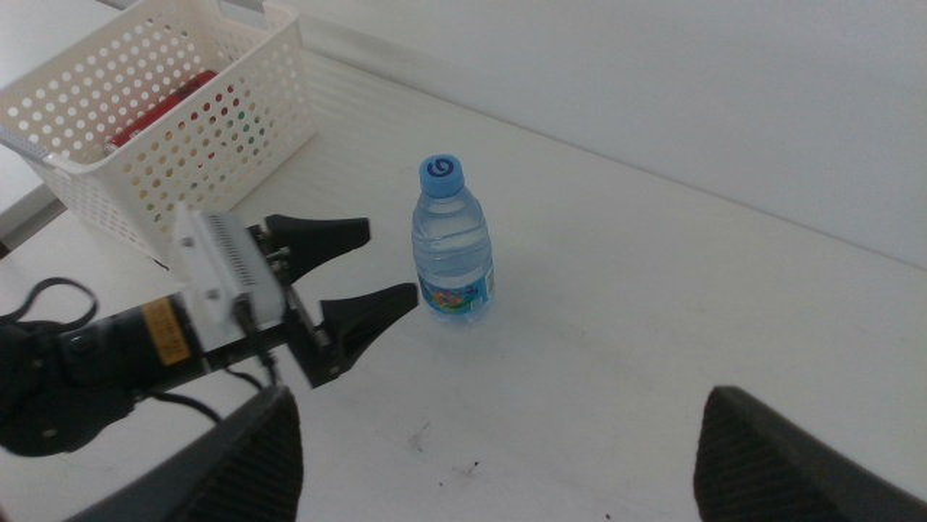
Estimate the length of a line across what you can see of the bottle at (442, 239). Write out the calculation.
Real size ≈ 5.8 cm
Edges: (413, 243), (487, 234)
Size in the image = √((487 − 413)² + (243 − 234)²) = 75 px
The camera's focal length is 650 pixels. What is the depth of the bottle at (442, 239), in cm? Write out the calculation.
Depth = focal length × real size ÷ size in the image = 650 × 5.8 ÷ 75 = 50.3 cm
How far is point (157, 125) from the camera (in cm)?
54.8
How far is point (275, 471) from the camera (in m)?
0.104
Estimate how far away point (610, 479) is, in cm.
48.9
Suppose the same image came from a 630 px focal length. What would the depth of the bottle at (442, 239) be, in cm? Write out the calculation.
Depth = focal length × real size ÷ size in the image = 630 × 5.8 ÷ 75 = 48.7 cm
